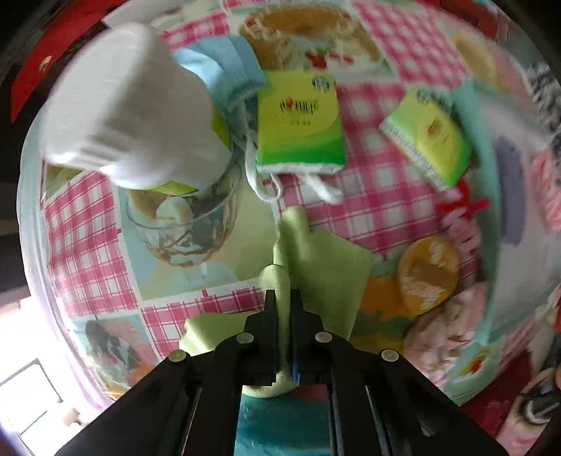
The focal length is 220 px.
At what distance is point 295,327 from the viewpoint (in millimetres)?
85

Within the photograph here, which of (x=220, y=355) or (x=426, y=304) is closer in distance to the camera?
(x=220, y=355)

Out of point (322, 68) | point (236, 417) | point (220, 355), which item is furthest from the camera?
point (322, 68)

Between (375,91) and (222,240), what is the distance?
0.132 metres

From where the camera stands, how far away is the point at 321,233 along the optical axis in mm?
110

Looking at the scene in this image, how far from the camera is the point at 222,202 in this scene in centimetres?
11.2

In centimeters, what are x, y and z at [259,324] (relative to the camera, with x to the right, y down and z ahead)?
(-0.8, 3.5, 8.7)

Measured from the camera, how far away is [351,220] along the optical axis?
111mm

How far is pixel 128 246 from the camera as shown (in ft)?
0.383

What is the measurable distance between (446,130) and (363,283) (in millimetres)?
102

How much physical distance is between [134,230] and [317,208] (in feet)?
0.371

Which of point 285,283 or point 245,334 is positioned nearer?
point 245,334

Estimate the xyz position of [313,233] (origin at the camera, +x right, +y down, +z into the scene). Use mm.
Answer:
(18, -4, 110)

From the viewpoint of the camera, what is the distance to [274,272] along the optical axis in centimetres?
10.6

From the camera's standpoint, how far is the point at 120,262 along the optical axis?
11.7cm

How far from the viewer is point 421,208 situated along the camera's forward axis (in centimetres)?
10.8

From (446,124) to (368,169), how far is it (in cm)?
6.0

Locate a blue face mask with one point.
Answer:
(228, 66)

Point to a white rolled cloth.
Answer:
(123, 106)
